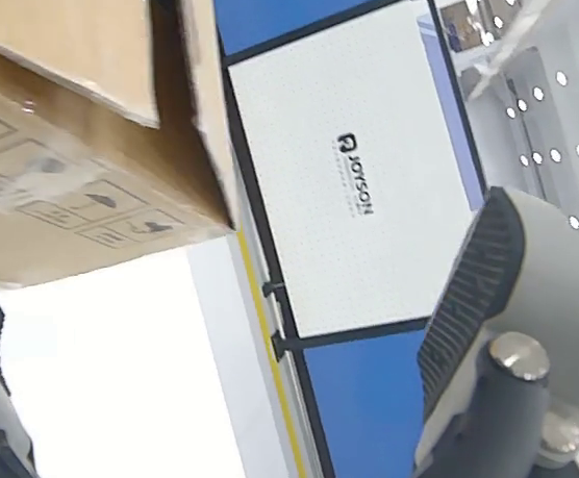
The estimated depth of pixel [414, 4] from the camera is 230 cm.
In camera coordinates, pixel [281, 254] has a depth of 261 cm.
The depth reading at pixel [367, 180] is 246 cm.
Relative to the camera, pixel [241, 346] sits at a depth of 222 cm.
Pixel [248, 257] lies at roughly 251 cm from the camera.
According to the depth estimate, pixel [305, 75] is 247 cm from the camera.
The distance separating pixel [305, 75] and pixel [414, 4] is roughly 61 cm.
